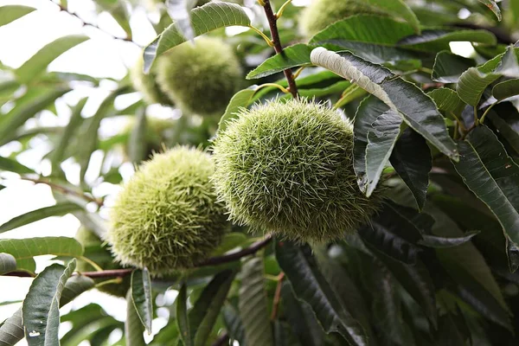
- Tell me the distance between the camera and the thin twig at pixel <65, 190>. Measure in cm.
- 56.6 cm, roughly.
- How far back from the lens is the brown stem at pixel <128, 272>? Measure in cm.
- Looks like 46.1 cm.
- In this picture, how far from the camera is the green leaf at pixel <392, 94>? Measure in cm.
- Roughly 34.1 cm.
- Verify: the spot at <121, 238> has smaller depth from the camera than the spiky green seed pod at pixel <291, 172>.
- no
